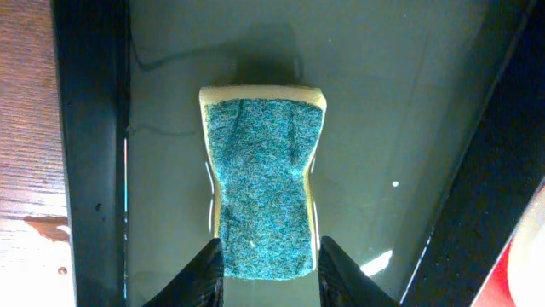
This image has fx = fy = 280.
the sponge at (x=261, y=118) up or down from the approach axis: up
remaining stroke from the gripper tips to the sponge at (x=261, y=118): 3.7 centimetres
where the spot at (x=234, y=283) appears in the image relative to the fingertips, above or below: below
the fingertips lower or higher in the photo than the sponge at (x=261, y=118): lower
